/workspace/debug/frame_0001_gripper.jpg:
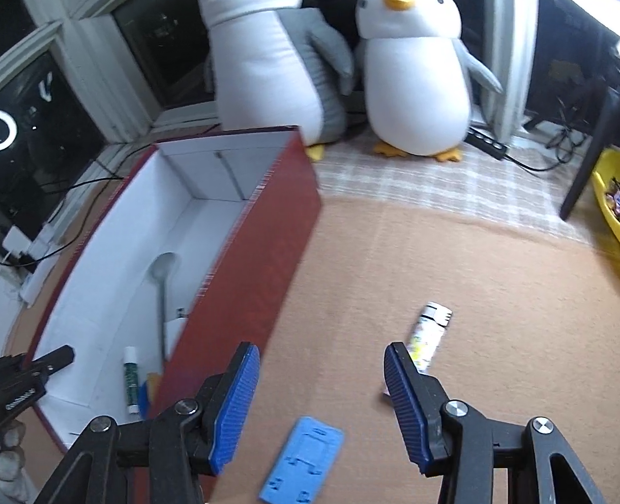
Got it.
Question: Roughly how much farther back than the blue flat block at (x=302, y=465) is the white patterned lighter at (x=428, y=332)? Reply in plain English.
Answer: I'd say 3 centimeters.

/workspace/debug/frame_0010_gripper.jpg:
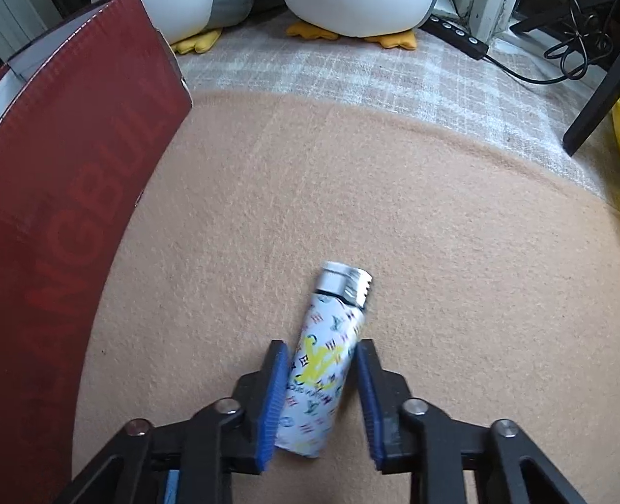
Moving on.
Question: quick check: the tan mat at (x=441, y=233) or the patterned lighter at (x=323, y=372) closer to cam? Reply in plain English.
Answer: The closer one is the patterned lighter.

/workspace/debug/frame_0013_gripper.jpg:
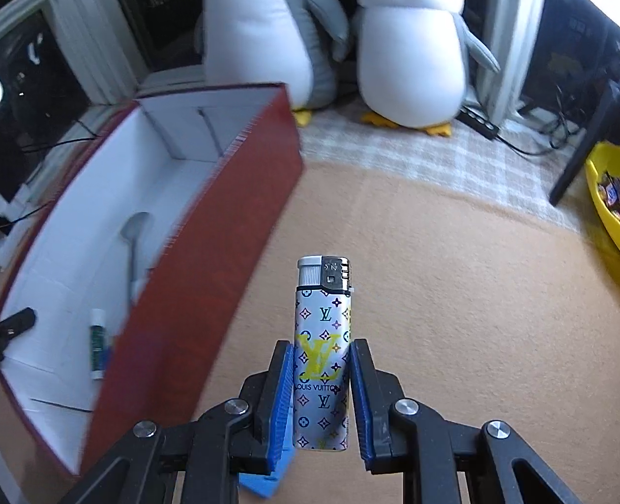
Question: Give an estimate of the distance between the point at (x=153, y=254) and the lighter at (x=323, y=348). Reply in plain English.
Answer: That's roughly 23 centimeters.

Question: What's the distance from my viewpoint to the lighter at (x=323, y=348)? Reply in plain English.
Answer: Depth: 11 centimeters.

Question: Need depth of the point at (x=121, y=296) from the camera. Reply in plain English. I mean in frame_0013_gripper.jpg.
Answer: The point at (x=121, y=296) sits about 26 centimeters away.

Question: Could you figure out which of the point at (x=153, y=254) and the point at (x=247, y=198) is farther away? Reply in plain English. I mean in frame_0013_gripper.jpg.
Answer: The farther one is the point at (x=153, y=254).

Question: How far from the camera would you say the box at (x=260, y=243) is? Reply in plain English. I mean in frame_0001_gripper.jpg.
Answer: Roughly 21 centimeters.

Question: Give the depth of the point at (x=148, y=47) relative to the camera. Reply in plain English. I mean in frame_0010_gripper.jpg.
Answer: It's about 12 centimeters away.

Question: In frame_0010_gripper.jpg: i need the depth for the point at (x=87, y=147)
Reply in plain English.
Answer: 11 centimeters, roughly.

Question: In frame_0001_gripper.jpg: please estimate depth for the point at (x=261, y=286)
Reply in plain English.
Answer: Close to 23 centimeters.

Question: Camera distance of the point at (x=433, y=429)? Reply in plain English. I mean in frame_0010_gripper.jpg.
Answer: Estimated at 6 centimeters.

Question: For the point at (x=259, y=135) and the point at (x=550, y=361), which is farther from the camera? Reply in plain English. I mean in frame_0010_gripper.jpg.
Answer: The point at (x=259, y=135) lies farther out.

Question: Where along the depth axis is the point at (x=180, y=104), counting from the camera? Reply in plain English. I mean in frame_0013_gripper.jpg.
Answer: Somewhere near 27 centimeters.

